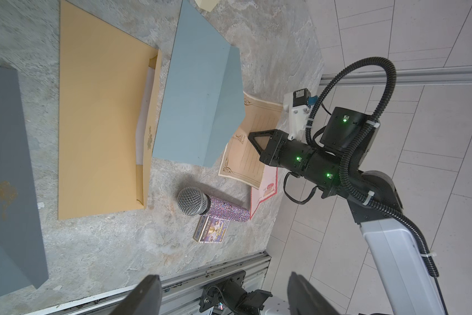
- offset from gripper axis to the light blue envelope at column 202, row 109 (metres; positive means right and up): [-0.041, 0.035]
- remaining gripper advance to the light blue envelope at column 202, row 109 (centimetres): 29.2
